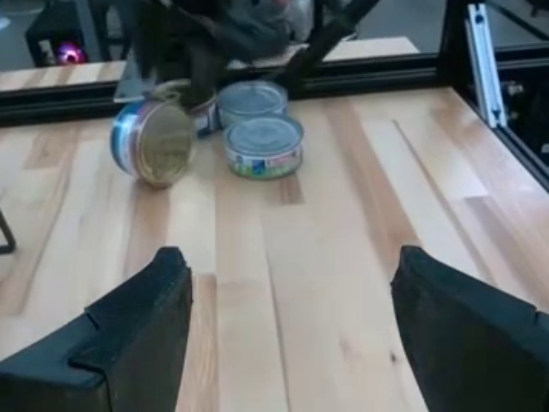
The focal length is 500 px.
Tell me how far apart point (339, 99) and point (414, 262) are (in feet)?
1.884

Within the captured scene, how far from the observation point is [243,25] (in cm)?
34.4

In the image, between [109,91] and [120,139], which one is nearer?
[120,139]

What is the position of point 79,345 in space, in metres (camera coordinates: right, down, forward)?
(-0.026, 0.018, 0.064)

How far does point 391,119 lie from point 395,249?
0.227 metres

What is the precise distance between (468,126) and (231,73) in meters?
0.305

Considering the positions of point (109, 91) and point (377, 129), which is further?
point (109, 91)

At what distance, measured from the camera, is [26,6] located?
3319 millimetres

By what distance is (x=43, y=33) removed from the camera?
1.942m

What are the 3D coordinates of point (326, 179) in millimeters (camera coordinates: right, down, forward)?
(52, -28, 515)

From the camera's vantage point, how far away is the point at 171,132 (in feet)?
1.609

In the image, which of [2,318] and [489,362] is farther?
[2,318]

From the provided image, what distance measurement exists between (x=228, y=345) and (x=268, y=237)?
0.386ft

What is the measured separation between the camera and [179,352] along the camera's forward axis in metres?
0.093

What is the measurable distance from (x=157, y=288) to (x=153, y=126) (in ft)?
1.339

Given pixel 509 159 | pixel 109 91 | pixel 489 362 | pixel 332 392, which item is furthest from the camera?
pixel 109 91

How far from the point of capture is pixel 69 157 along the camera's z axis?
0.564 m

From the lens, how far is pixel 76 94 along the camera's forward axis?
65.2 cm

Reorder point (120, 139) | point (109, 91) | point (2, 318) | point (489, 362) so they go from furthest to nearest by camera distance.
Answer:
point (109, 91) > point (120, 139) > point (2, 318) > point (489, 362)

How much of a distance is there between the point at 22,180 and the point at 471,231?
46.0 centimetres

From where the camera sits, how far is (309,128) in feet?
1.959

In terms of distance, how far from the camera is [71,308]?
1.279 ft

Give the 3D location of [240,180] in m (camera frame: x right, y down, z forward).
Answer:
(-0.036, -0.027, 0.519)
